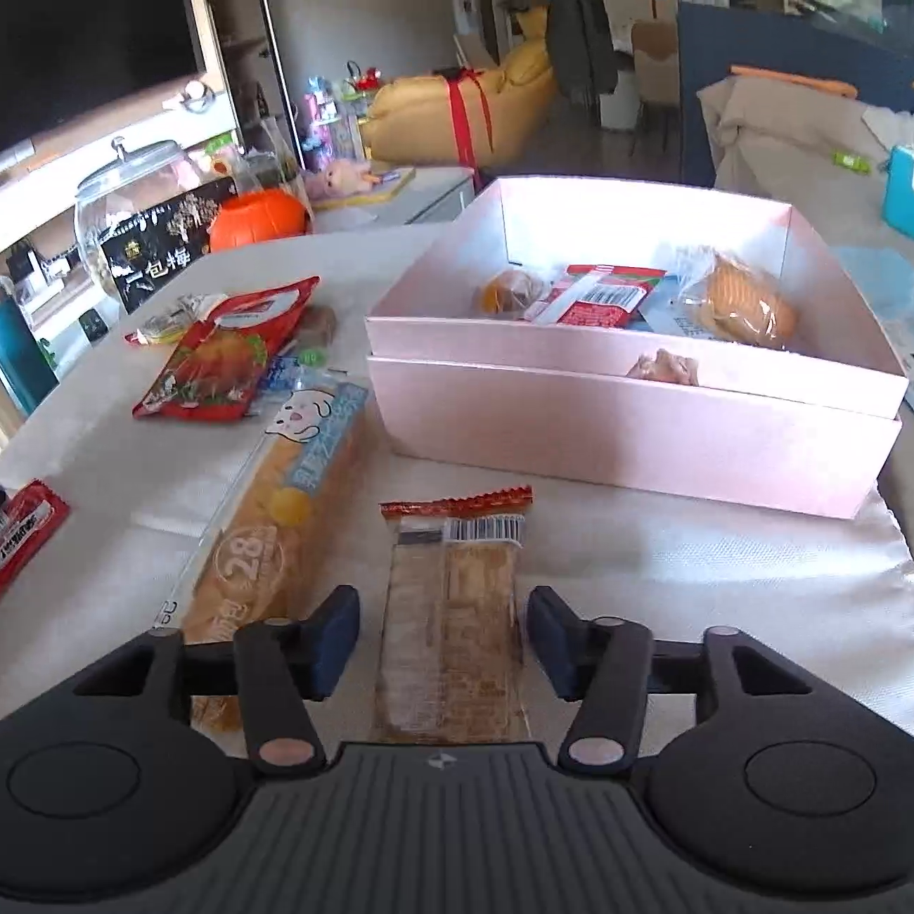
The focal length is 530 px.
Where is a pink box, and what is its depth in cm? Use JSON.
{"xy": [776, 429], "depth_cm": 14.9}
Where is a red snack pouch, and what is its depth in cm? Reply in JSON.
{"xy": [34, 512], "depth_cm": 22.8}
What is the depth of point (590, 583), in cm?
16.8
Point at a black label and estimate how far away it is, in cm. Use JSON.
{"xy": [147, 249], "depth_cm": 66.9}
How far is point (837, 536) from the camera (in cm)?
15.6
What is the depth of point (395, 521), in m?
0.186
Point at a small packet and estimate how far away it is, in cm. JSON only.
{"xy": [448, 680], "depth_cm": 12.0}
